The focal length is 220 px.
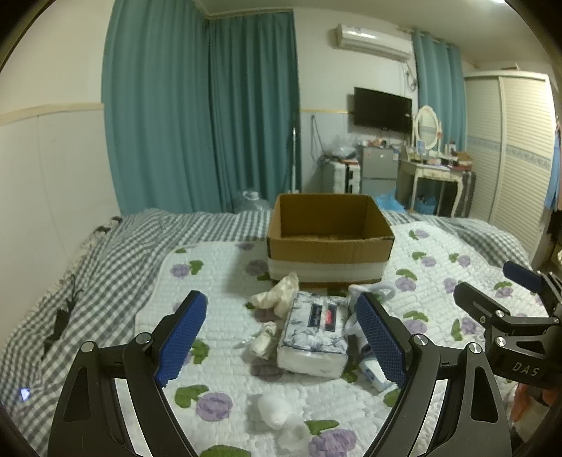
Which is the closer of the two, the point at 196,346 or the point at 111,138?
the point at 196,346

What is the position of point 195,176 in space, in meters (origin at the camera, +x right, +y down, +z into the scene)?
(-0.684, -0.493, 1.661)

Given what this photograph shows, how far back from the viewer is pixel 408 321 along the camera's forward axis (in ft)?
0.976

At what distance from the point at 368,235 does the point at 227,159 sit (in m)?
2.019

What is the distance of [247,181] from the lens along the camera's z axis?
2.313 meters

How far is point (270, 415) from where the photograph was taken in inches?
6.36

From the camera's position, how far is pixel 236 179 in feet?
7.468

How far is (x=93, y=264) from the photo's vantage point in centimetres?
39.9

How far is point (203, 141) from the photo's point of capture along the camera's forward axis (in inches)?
70.13

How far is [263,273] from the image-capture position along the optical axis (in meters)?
0.434

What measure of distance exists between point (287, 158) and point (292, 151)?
0.317 feet

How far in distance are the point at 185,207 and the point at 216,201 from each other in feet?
2.398

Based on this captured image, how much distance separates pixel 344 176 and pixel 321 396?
6.072 feet

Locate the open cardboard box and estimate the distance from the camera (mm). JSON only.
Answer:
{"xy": [330, 243], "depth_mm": 332}

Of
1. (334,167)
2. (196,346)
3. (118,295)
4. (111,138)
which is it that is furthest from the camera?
(334,167)

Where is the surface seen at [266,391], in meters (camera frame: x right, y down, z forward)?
(-0.015, 0.194, 0.219)

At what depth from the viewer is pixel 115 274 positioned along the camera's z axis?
341 millimetres

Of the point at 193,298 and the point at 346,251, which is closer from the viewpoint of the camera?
the point at 193,298

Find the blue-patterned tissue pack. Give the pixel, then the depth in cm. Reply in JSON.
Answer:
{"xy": [314, 336], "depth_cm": 23.7}
